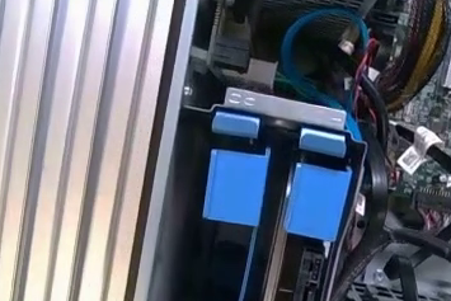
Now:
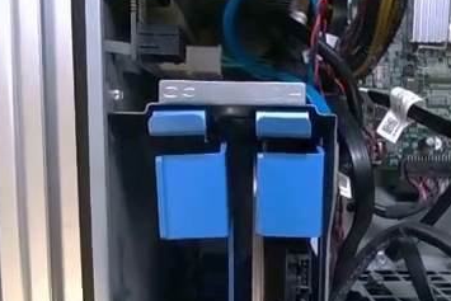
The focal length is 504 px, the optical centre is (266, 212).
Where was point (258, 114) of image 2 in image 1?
[303, 131]
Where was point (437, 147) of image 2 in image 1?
[448, 185]
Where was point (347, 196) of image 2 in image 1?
[360, 213]
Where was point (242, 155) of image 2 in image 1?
[280, 161]
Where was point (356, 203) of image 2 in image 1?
[367, 221]
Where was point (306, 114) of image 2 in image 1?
[343, 138]
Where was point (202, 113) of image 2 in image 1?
[257, 121]
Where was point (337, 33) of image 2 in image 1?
[379, 68]
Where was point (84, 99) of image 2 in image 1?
[166, 92]
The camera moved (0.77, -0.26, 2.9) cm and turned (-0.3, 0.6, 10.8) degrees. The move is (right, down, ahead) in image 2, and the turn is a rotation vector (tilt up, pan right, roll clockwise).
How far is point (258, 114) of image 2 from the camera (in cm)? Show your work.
Same point in image 1: (303, 131)
Lens distortion: small
Corrected for the turn = (303, 131) rotated by (0.3, -0.6, -10.8) degrees = (282, 123)
Shift in x = 282 - 258 = 24 px
Pixels from centre = 282 - 266 = 16 px
Depth = (focal length · move right - pixels from centre · move ahead) / shift = (504 · 0.77 - 16 · 2.9) / 24 = (388.08 - 46.4) / 24 = 341.68 / 24 = 14.2 cm
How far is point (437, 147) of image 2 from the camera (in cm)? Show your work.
Same point in image 1: (448, 185)
Lens distortion: small
Corrected for the turn = (448, 185) rotated by (0.3, -0.6, -10.8) degrees = (434, 149)
Shift in x = 434 - 437 = -3 px, too small to triangulate
Depth by eye ≈ 29.0 cm
